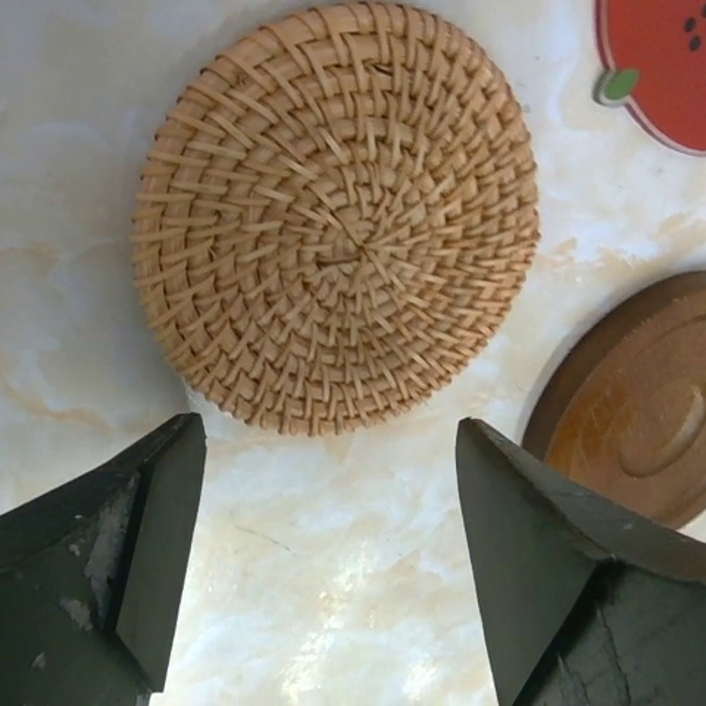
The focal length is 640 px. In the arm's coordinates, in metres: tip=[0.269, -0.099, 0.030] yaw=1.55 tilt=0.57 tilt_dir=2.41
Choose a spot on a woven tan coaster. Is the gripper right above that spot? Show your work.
Woven tan coaster: at (339, 234)
Going straight down, the gripper lands at: (306, 411)
Offset right in the picture ~ 0.008 m
Offset up in the picture ~ 0.044 m
Picture right, in the arm's axes = (cos(yaw), sin(yaw)) = (cos(1.55), sin(1.55)) = (0.021, 1.000)
Picture up, in the arm's axes = (-sin(yaw), cos(yaw)) = (-1.000, 0.021)
Move = offset right * picture right + offset up * picture up = 0.008 * (0.021, 1.000) + 0.044 * (-1.000, 0.021) = (-0.044, 0.009) m
New position = tip + move = (0.269, -0.099) + (-0.044, 0.009) = (0.225, -0.090) m
Distance to move = sqrt((-0.044)**2 + 0.009**2) = 0.045 m
Lined up (within 0.02 m)? 0.045 >= 0.02, so no
